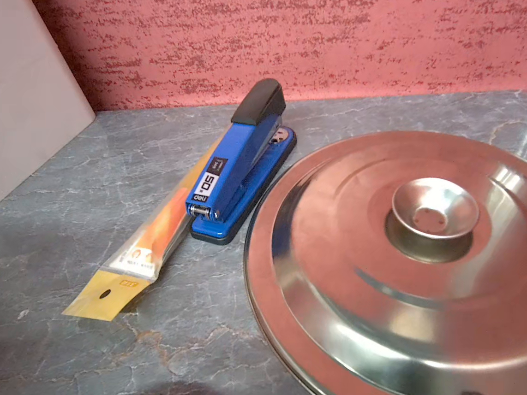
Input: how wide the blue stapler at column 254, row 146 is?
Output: 5.5 centimeters
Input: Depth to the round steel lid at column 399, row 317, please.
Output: 18.0 centimeters
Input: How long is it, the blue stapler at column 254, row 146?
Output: 14.6 centimeters
